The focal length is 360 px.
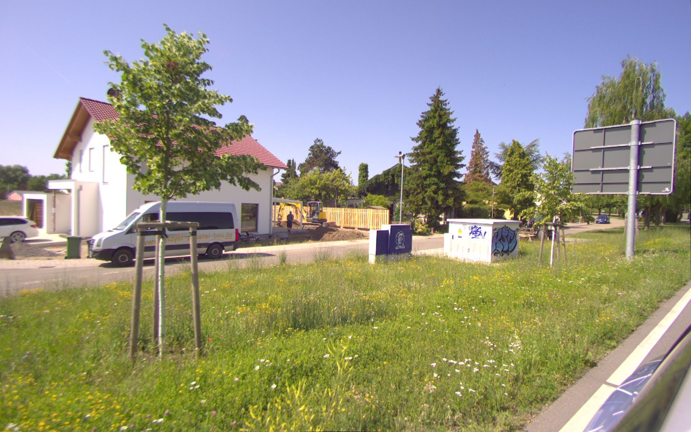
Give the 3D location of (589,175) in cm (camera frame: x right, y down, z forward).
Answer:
(961, -137, 1383)

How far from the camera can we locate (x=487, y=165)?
1973 inches

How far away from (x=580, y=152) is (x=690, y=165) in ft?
96.3

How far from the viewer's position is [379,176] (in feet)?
138

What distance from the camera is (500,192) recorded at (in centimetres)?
4640

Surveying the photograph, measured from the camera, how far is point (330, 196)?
1530 inches

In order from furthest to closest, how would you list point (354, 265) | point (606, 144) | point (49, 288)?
1. point (606, 144)
2. point (354, 265)
3. point (49, 288)

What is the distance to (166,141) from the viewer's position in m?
4.54

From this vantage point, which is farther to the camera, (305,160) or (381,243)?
(305,160)

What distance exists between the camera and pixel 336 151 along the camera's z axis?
2589 inches

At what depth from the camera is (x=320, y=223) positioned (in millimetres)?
34062

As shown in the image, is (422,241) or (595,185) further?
(422,241)

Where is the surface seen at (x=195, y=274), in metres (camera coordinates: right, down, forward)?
(-4.68, 1.94, 11.47)

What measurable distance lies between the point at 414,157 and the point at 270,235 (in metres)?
16.0

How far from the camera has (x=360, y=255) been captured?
1618 cm

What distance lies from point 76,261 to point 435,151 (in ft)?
93.9

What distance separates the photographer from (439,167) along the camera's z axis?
33526mm

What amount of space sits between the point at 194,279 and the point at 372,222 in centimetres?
2404

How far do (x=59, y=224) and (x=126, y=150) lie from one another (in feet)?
85.7

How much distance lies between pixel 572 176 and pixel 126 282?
14498 mm

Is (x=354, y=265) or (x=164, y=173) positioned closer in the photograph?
(x=164, y=173)

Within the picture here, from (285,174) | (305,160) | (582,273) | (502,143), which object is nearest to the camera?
(582,273)

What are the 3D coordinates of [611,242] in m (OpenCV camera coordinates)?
(15.73, 1.71, 20.74)
